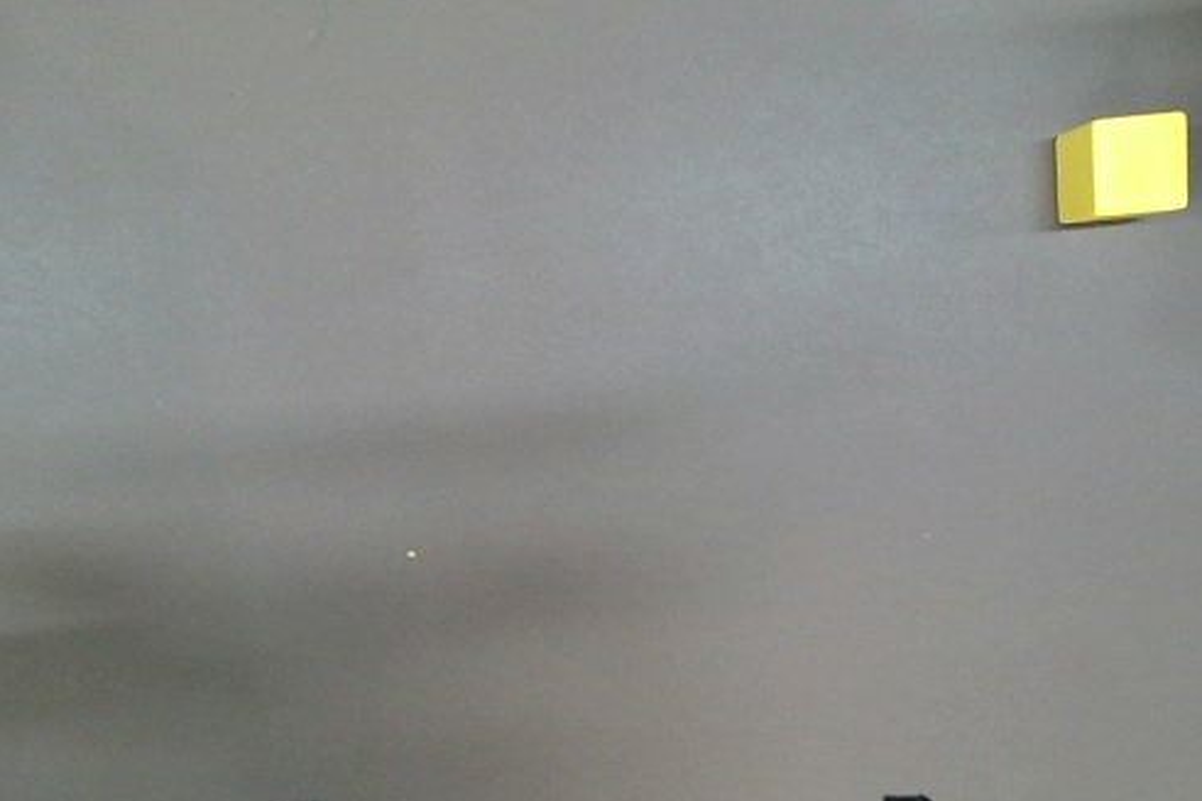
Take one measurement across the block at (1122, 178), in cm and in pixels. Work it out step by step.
Real size ≈ 5.3 cm
Edges: (1117, 115), (1126, 218)
Size in pixels = √((1126 - 1117)² + (218 - 115)²) = 103 px
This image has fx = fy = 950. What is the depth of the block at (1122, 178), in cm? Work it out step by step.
Depth = focal length · real size / size in pixels = 950 · 5.3 / 103 = 48.9 cm
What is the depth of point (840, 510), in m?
0.572
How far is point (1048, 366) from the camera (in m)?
0.557
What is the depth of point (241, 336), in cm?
55.5
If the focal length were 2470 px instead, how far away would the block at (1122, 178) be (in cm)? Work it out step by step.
Depth = focal length · real size / size in pixels = 2470 · 5.3 / 103 = 127.1 cm
